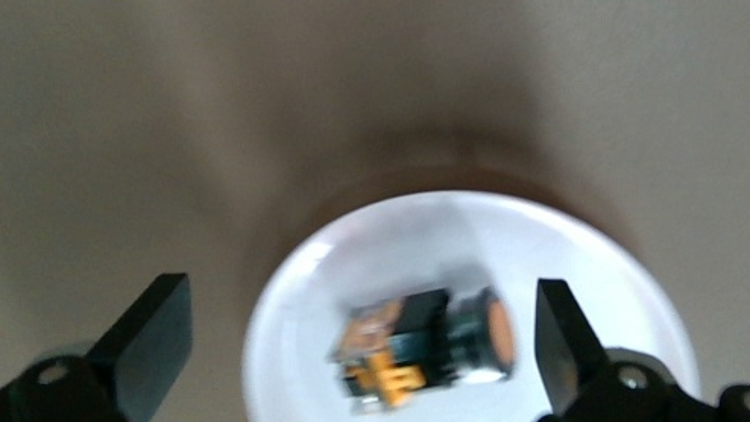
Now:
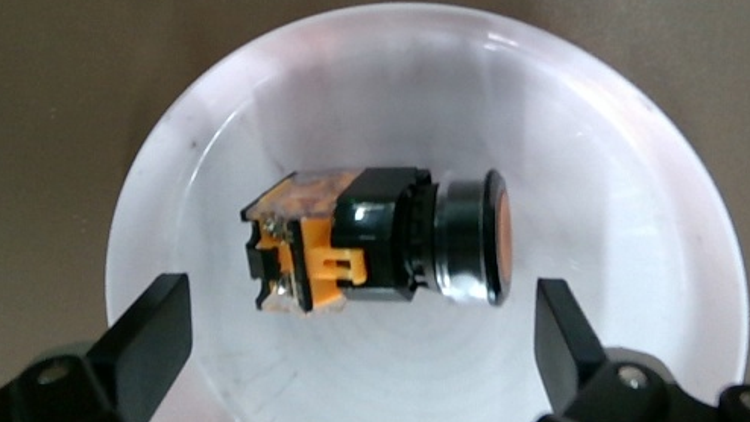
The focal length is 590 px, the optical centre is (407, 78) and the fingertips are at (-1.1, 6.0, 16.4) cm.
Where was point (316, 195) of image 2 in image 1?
[373, 329]
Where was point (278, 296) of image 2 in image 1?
[367, 404]
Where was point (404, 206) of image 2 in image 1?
[434, 326]
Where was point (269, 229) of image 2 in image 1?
[348, 365]
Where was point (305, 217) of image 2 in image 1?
[370, 353]
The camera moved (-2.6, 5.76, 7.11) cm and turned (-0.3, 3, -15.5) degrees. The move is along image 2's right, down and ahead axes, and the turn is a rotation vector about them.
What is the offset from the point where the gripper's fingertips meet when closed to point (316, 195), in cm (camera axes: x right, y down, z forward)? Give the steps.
Match in image 1: (373, 329)
Lens distortion: small
Corrected for the turn = (373, 329) rotated by (0.3, -3, 15.5) degrees = (276, 305)
Shift in y = 305 - 195 = 110 px
Pixels from centre = 305 - 78 = 227 px
Depth = (focal length * move down - pixels from centre * move ahead) / shift = (590 * 5.76 - 227 * 7.11) / 110 = (3398.4 - 1613.97) / 110 = 1784.43 / 110 = 16.2 cm
Right of the camera = (x - centre x) * depth / focal length = (316 - 407) * 16.2 / 590 = -2.5 cm
Down from the camera = (y - centre y) * depth / focal length = (195 - 78) * 16.2 / 590 = 3.2 cm
From the fingertips = (right, down, depth) - fingertips = (-2.5, 3.2, 16.2) - (-1.1, 6.0, 16.4) = (-1.4, -2.8, -0.2) cm
Between the fingers? no
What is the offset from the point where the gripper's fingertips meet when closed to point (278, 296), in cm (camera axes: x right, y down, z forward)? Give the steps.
Match in image 1: (367, 404)
Lens distortion: small
Corrected for the turn = (367, 404) rotated by (0.3, -3, 15.5) degrees = (250, 376)
Shift in y = 376 - 296 = 80 px
Pixels from centre = 376 - 78 = 298 px
Depth = (focal length * move down - pixels from centre * move ahead) / shift = (590 * 5.76 - 298 * 7.11) / 80 = (3398.4 - 2118.78) / 80 = 1279.62 / 80 = 16.0 cm
Right of the camera = (x - centre x) * depth / focal length = (278 - 407) * 16.0 / 590 = -3.5 cm
Down from the camera = (y - centre y) * depth / focal length = (296 - 78) * 16.0 / 590 = 5.9 cm
From the fingertips = (right, down, depth) - fingertips = (-3.5, 5.9, 16.0) - (-1.1, 6.0, 16.4) = (-2.4, -0.1, -0.4) cm
Between the fingers? maybe
